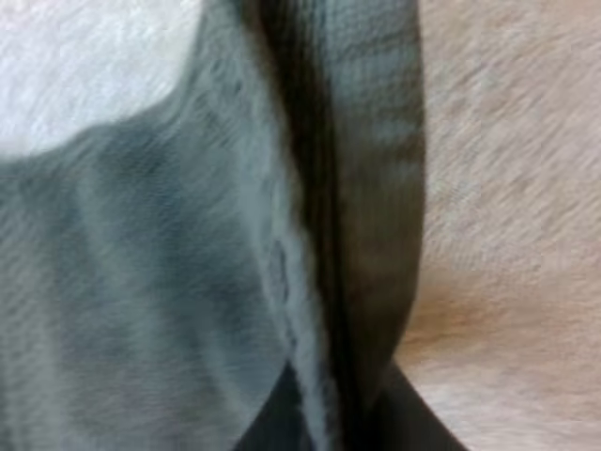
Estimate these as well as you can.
distance from camera to the spot at pixel (129, 142) (mm) = 175
